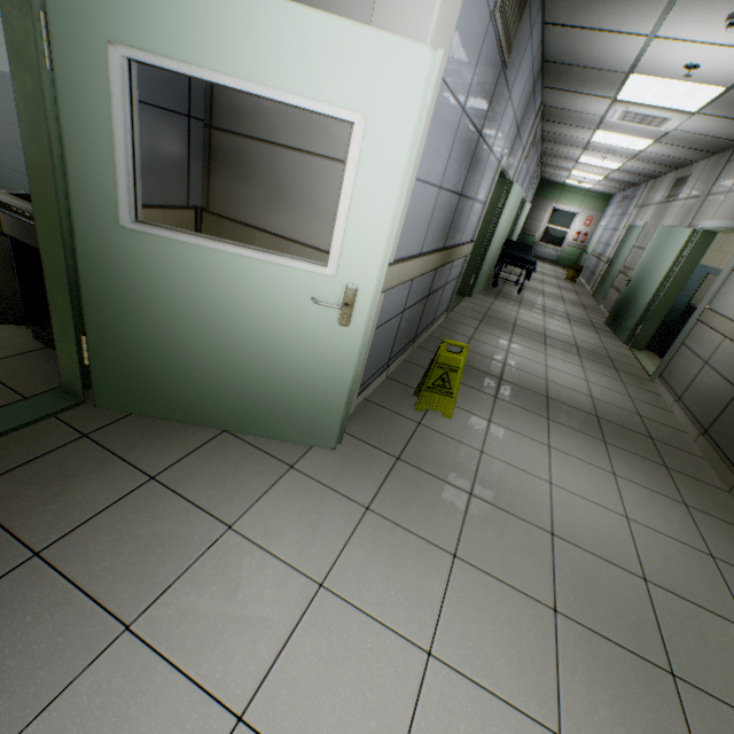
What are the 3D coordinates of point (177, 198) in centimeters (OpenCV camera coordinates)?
(-115, -102, 222)

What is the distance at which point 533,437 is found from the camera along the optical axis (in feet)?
10.1

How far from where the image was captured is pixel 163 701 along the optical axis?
115 centimetres

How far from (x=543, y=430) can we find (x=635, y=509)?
861 millimetres

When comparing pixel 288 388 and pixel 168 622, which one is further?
pixel 288 388

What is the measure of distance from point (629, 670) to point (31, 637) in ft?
7.52

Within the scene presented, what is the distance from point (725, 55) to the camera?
337 centimetres

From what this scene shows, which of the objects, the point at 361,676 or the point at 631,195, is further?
the point at 631,195

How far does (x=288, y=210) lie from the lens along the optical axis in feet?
7.07

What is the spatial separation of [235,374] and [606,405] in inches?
155

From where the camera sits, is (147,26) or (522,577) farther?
(522,577)

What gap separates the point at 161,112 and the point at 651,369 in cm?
671

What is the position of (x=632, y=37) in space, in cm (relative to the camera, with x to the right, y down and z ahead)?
(252, -312, 348)

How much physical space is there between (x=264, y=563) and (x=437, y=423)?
1.70 meters

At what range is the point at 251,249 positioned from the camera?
177 centimetres

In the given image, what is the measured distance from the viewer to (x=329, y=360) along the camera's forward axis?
6.64 ft

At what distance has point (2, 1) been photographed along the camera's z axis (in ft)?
4.68

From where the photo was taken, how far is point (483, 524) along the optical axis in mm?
2100

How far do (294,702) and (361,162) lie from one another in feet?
6.71

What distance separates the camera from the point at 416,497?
217cm

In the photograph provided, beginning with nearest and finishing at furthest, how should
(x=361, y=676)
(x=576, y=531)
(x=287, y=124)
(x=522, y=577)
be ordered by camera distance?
(x=361, y=676)
(x=522, y=577)
(x=287, y=124)
(x=576, y=531)

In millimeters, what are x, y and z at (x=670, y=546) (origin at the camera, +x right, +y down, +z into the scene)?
(1908, 1129, 2309)

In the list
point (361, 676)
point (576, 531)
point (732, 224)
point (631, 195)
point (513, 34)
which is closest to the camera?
point (361, 676)
